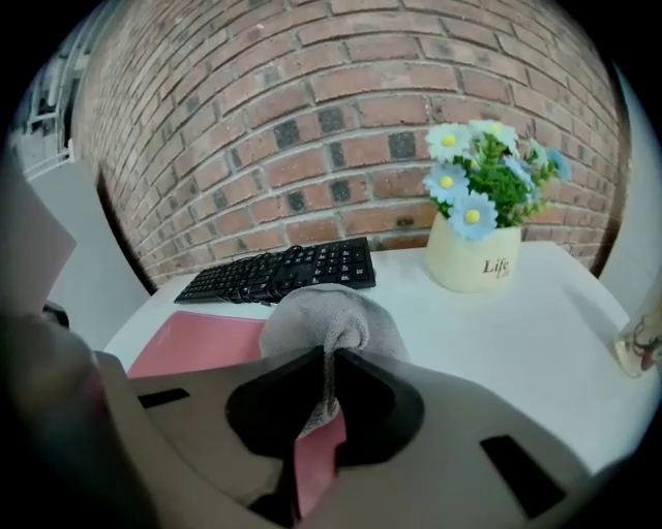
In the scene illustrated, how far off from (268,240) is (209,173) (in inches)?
7.98

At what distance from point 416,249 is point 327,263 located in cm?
16.1

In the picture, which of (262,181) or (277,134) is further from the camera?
(262,181)

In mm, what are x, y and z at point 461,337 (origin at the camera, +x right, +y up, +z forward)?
(122, -64, 114)

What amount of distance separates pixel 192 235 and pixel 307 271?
15.52 inches

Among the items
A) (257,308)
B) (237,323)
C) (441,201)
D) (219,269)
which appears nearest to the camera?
(441,201)

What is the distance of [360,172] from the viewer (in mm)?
230

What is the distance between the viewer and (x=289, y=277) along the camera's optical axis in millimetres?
221

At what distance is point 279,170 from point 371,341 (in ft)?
0.962

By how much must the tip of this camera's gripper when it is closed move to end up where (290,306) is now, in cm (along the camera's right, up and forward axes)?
(-2.7, 2.2, 1.7)

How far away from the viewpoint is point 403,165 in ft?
0.697

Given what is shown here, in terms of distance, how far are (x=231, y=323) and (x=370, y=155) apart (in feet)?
1.095

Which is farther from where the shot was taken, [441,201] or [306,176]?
[306,176]

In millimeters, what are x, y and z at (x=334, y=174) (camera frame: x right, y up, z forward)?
(5, 160, 237)

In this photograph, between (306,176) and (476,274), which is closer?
(476,274)

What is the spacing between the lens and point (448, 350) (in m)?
0.109

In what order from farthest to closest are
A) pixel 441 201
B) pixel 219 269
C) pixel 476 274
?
pixel 219 269 → pixel 476 274 → pixel 441 201

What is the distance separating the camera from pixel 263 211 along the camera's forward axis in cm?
29.1

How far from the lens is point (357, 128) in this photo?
0.191m

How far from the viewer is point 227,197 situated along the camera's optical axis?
0.282 metres

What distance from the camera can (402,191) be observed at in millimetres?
236

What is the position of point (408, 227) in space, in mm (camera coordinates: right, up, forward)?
(143, 77, 270)

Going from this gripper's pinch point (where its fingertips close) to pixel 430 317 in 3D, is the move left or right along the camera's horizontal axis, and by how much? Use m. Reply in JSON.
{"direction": "right", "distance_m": 0.110}

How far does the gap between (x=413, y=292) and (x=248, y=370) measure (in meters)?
0.181

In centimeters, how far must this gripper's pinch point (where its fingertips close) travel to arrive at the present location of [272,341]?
4.3

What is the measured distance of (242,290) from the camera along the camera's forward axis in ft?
0.744

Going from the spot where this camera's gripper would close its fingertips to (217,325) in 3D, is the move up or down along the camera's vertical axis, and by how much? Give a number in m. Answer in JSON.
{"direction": "down", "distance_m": 0.033}
